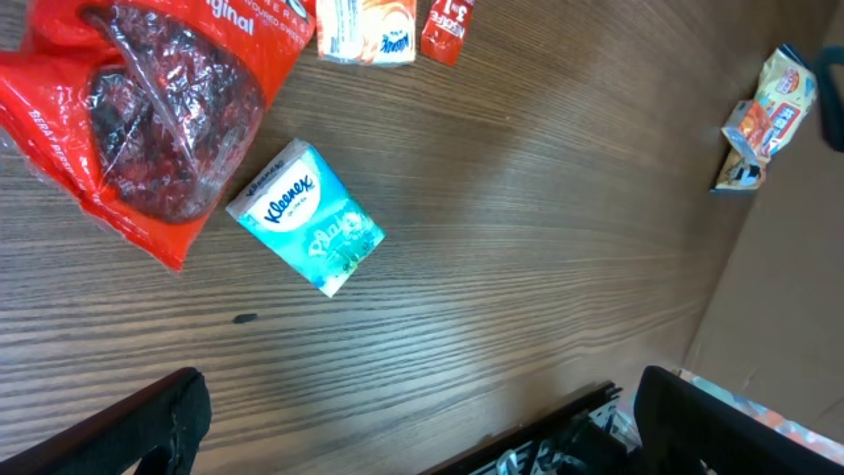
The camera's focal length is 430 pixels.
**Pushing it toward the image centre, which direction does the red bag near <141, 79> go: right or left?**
Right.

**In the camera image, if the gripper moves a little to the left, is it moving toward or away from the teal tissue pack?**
Toward.

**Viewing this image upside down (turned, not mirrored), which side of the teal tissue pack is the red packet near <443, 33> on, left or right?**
Left.

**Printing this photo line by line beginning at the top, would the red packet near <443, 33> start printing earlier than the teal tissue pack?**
Yes.

